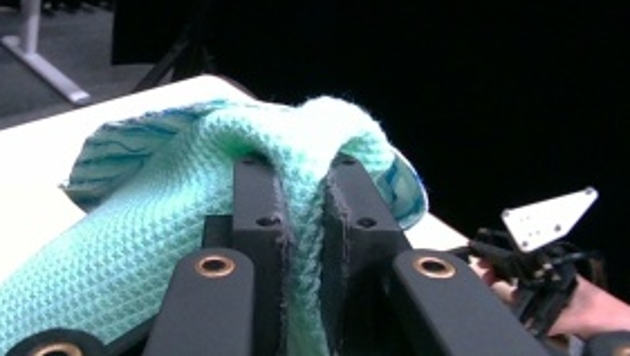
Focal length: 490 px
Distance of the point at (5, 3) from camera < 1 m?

no

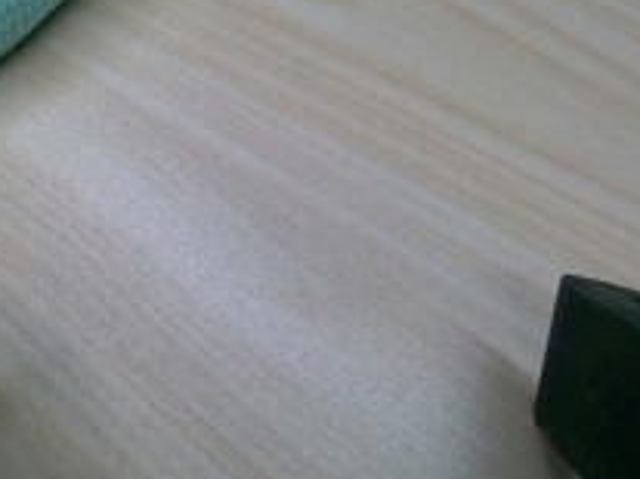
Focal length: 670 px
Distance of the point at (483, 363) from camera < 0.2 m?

yes

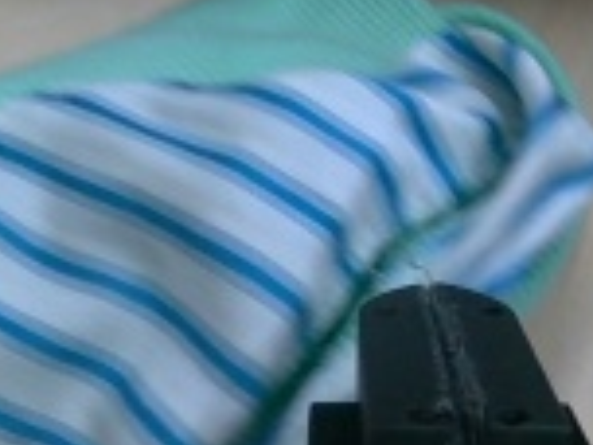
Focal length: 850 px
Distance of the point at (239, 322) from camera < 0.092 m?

no

